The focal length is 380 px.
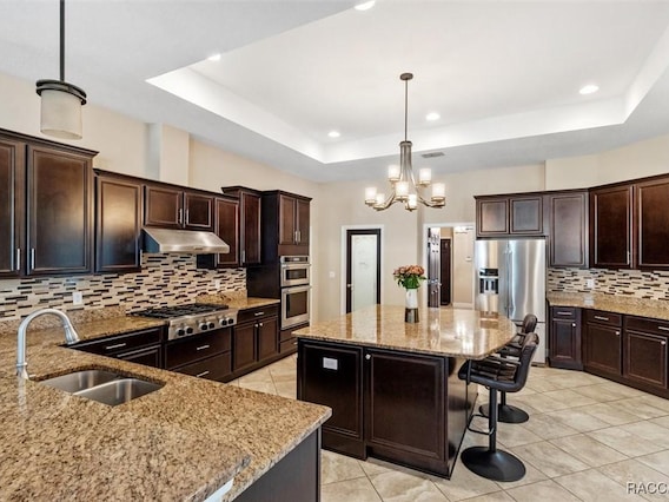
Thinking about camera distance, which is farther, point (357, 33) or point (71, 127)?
point (357, 33)

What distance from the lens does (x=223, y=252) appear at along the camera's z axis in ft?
14.9

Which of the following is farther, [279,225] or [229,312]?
[279,225]

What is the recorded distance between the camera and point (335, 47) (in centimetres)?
328

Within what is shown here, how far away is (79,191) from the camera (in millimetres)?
3191

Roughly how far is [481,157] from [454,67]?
2293mm

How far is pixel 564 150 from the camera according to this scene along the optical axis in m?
5.23

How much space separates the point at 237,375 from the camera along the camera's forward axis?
181 inches

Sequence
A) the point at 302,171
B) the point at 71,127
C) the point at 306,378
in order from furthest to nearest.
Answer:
the point at 302,171 > the point at 306,378 > the point at 71,127

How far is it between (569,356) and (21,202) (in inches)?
244

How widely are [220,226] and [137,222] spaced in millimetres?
1142

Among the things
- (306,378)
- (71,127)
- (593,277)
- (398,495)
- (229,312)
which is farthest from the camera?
(593,277)

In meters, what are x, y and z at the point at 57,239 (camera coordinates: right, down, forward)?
(-2.22, -0.09, 3.04)

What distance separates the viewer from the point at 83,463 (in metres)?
0.84

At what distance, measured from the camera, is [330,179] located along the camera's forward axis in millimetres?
7403

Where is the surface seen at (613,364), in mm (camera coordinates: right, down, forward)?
(3419, 1395, 4616)

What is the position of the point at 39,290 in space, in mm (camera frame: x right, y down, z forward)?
(-2533, 338, 3258)

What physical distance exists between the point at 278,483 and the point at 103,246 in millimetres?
2934

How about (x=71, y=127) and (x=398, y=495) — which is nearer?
(x=71, y=127)

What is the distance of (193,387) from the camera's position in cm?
179

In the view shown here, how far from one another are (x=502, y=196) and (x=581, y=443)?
351 centimetres

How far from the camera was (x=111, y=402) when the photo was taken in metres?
1.98

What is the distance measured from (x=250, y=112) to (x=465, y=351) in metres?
3.63
